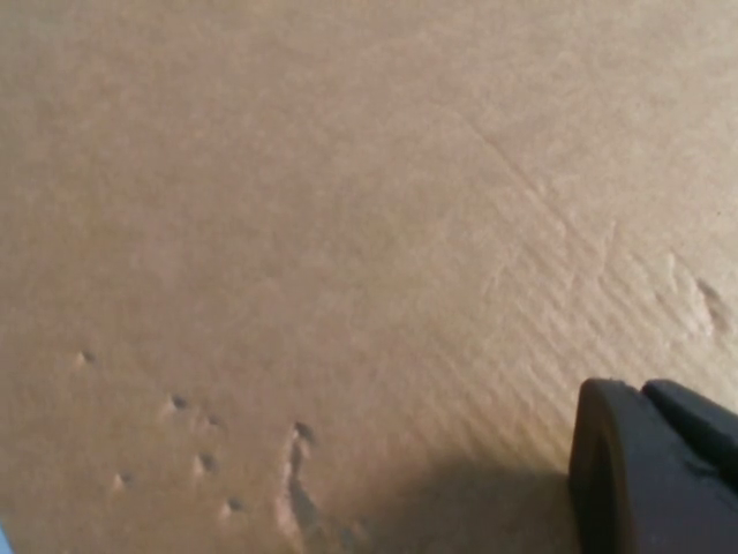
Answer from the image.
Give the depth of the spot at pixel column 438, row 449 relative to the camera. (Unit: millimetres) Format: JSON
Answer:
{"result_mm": 122}
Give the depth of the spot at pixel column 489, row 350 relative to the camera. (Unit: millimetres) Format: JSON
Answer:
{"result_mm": 133}
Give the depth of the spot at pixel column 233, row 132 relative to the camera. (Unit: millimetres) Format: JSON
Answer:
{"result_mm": 152}
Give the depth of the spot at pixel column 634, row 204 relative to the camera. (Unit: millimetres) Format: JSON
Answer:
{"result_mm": 157}
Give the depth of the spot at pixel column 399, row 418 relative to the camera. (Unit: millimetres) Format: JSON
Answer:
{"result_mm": 124}
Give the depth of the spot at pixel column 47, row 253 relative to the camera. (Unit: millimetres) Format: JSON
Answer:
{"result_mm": 132}
